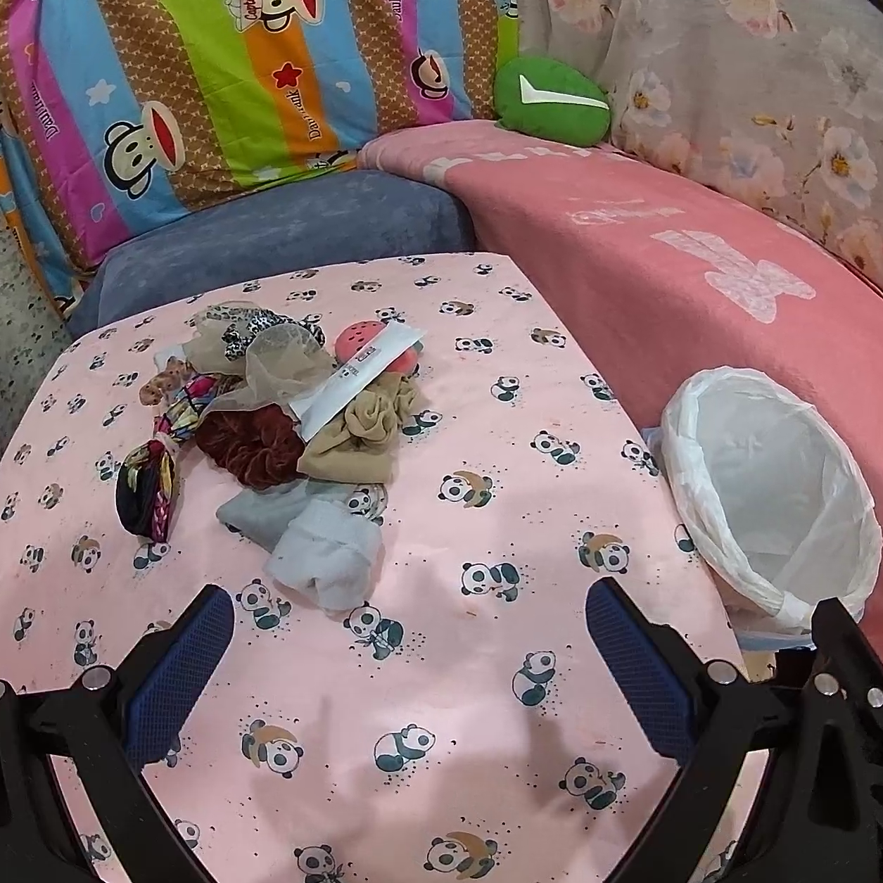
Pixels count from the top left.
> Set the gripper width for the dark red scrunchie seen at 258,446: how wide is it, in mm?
56mm.
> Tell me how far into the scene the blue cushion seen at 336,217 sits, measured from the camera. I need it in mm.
711mm.
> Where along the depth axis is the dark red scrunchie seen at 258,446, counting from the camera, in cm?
29.6cm.
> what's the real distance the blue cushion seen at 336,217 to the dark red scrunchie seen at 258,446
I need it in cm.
60.3cm.
